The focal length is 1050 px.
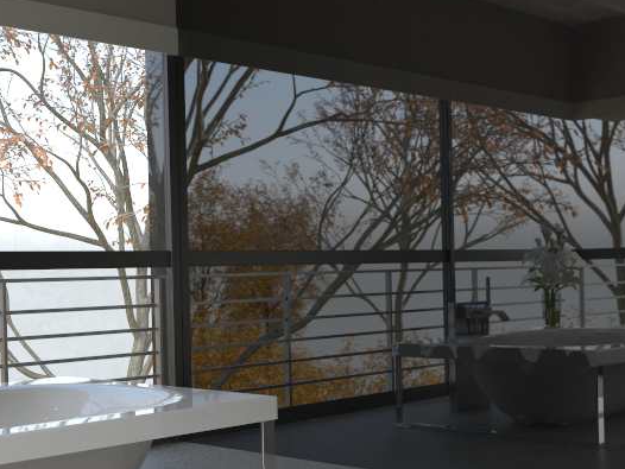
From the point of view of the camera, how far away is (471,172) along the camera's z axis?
4614 millimetres

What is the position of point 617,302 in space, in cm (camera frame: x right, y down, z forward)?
(118, 27, 415)

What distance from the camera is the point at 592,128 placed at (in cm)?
424

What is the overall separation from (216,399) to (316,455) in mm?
1649

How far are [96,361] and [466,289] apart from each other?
3539 mm

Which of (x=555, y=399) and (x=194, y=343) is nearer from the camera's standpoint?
(x=555, y=399)

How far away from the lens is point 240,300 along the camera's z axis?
5585 millimetres

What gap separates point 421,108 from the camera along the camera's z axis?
480 centimetres

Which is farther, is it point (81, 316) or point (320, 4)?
point (81, 316)

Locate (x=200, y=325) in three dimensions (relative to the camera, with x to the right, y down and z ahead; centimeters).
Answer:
(-62, 51, 580)

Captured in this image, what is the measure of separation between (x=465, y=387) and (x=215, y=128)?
2.05 meters

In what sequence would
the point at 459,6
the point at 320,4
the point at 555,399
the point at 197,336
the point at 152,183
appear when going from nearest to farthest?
the point at 555,399
the point at 459,6
the point at 320,4
the point at 197,336
the point at 152,183

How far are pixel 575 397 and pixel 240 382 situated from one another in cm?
195

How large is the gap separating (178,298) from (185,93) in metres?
1.15

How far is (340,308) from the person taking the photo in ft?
16.8

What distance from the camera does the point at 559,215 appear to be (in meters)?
4.33

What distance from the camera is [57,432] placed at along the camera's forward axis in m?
3.07

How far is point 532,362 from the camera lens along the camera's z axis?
4.40 m

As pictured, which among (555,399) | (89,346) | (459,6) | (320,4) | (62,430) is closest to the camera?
(62,430)

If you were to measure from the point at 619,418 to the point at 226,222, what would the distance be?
2.39 meters

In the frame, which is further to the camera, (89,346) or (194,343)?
(89,346)

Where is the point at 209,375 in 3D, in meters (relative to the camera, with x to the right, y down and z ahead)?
(-0.57, 0.78, 5.74)

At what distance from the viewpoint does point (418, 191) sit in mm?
4800
